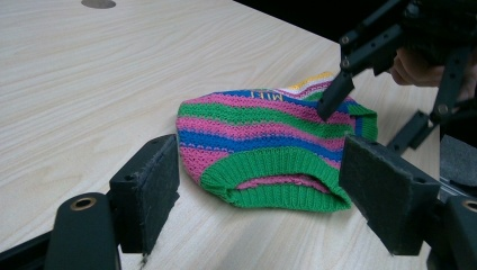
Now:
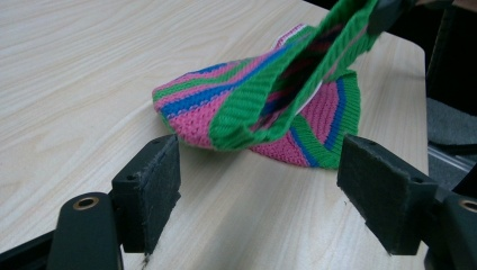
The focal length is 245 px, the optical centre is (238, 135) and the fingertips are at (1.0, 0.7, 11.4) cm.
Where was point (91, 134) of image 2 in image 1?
[138, 141]
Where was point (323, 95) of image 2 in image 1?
[340, 127]
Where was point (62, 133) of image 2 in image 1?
[115, 138]
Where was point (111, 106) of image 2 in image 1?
[155, 119]
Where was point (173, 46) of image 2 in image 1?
[208, 72]
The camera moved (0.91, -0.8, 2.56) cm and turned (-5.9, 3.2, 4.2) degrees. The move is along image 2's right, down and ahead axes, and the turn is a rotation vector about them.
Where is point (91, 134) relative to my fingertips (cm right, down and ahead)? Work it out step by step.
Same point in image 1: (138, 141)
Lens distortion: small
Without the rotation = (138, 141) rotated by (5.9, -3.2, -4.2) degrees = (121, 124)
Parallax in x = 121 - 91 = 30 px
Pixels from centre = 121 - 238 = -117 px
Depth = (focal length * move right - pixels from centre * move ahead) / parallax = (245 * 0.91 - (-117) * 2.56) / 30 = (222.95 - (-299.52)) / 30 = 522.47 / 30 = 17.4 cm
Right of the camera = (x - centre x) * depth / focal length = (91 - 238) * 17.4 / 245 = -10.4 cm
Down from the camera = (y - centre y) * depth / focal length = (134 - 135) * 17.4 / 245 = -0.1 cm
Offset = (right, down, depth) - fingertips = (-10.4, -0.1, 17.4) - (1.0, 0.7, 11.4) = (-11.4, -0.8, 6.0) cm
Is that point where the fingertips would close? no
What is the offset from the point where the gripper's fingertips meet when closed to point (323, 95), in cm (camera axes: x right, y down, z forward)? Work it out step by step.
Same point in image 1: (340, 127)
Lens distortion: small
Without the rotation = (340, 127) rotated by (5.9, -3.2, -4.2) degrees = (323, 95)
Parallax in x = 323 - 323 = 0 px, too small to triangulate
Estimated depth ~ 23.1 cm
Right of the camera = (x - centre x) * depth / focal length = (323 - 238) * 23.1 / 245 = 8.0 cm
Down from the camera = (y - centre y) * depth / focal length = (95 - 135) * 23.1 / 245 = -3.8 cm
Offset = (right, down, depth) - fingertips = (8.0, -3.8, 23.1) - (1.0, 0.7, 11.4) = (7.0, -4.5, 11.7) cm
Is that point where the fingertips would close? no
